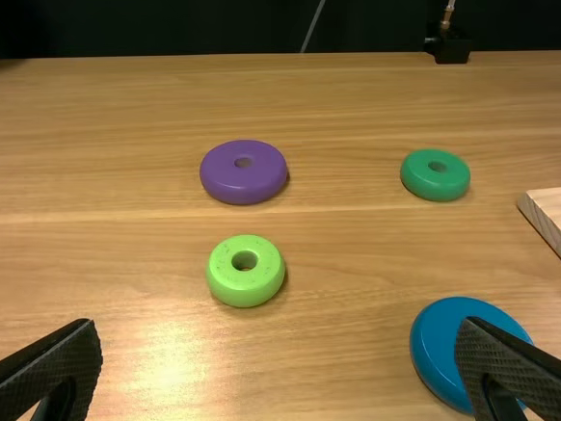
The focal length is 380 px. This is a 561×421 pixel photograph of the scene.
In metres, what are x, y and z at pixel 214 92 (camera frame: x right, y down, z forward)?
(-0.083, -0.148, 0.473)

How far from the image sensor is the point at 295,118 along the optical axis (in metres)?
0.427

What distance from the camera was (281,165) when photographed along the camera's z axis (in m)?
0.329

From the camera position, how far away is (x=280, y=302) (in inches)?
9.71

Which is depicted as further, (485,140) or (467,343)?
(485,140)

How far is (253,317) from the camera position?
0.238 meters

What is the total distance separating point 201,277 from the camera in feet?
0.855

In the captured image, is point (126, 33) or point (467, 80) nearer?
point (467, 80)

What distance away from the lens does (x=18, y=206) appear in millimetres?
312

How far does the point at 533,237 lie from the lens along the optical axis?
293mm

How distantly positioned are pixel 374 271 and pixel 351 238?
0.111 feet

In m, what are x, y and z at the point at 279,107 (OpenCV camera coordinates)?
(-0.002, -0.122, 0.446)

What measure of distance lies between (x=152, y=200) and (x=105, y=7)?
1.269ft

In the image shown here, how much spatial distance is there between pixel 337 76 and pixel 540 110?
0.808 feet

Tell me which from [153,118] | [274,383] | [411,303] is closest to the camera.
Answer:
[274,383]

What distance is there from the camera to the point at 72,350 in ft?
0.235

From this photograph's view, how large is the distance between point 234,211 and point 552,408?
0.878 ft

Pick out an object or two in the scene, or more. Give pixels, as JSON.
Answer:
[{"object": "dark blue ring", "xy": [440, 353]}]
